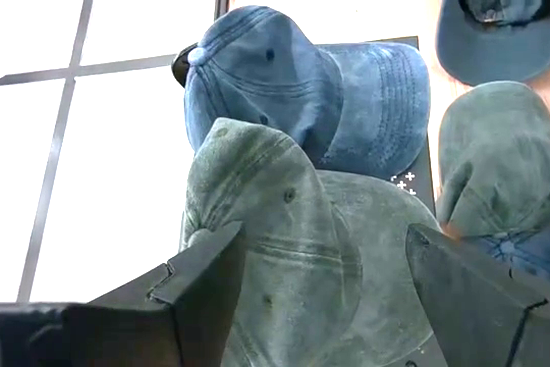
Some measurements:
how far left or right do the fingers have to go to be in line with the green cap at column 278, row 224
Left by 2.4 cm

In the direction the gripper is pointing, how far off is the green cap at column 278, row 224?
8.4 cm

